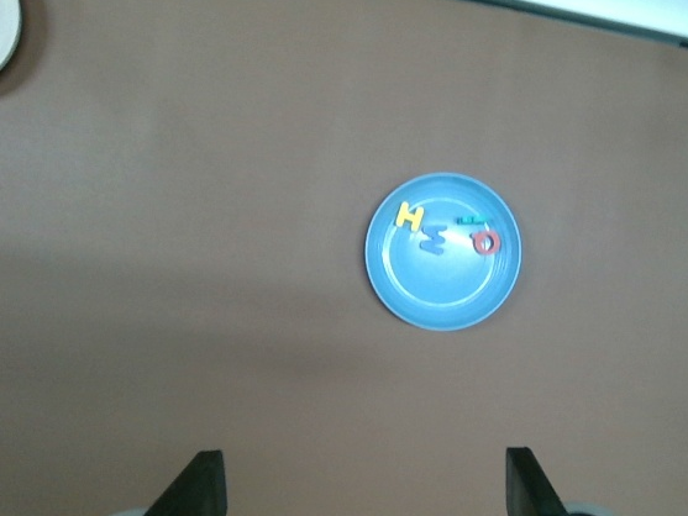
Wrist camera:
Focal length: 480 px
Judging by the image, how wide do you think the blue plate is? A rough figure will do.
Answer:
About 197 mm.
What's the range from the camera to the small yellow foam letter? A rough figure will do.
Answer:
About 606 mm.
